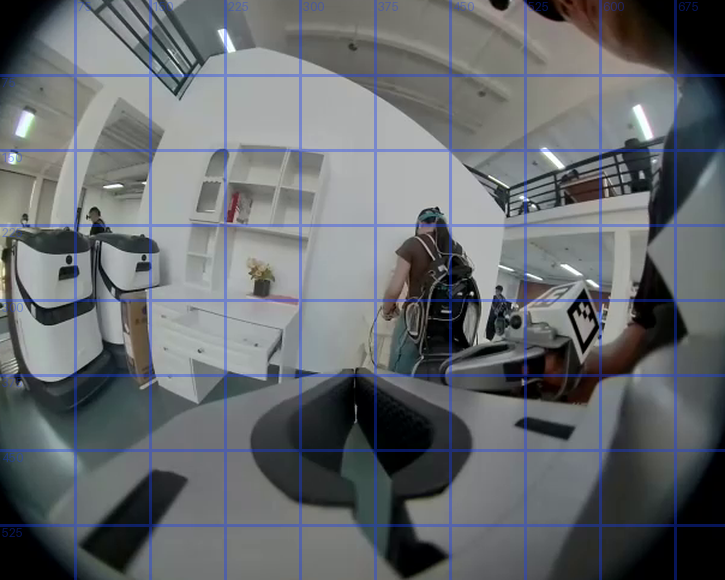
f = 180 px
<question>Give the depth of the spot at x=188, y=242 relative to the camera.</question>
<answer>Roughly 1.04 m</answer>
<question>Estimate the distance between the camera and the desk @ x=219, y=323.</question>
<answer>Roughly 0.85 m</answer>
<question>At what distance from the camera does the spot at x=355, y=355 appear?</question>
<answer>Roughly 1.63 m</answer>
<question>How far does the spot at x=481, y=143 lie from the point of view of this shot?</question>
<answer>Roughly 3.63 m</answer>
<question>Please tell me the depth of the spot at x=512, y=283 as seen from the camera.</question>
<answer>Roughly 4.54 m</answer>
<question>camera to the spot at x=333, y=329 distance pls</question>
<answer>Roughly 1.55 m</answer>
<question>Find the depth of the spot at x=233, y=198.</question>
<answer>Roughly 1.12 m</answer>
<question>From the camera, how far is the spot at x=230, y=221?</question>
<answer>Roughly 1.14 m</answer>
